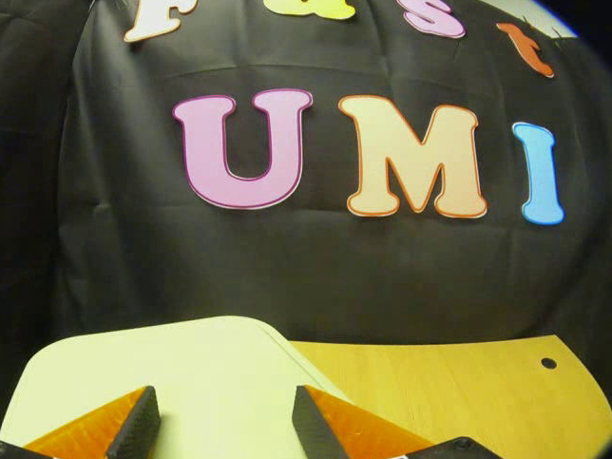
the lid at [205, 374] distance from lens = 16 centimetres
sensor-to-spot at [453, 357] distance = 57 centimetres
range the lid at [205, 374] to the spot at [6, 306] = 54 centimetres
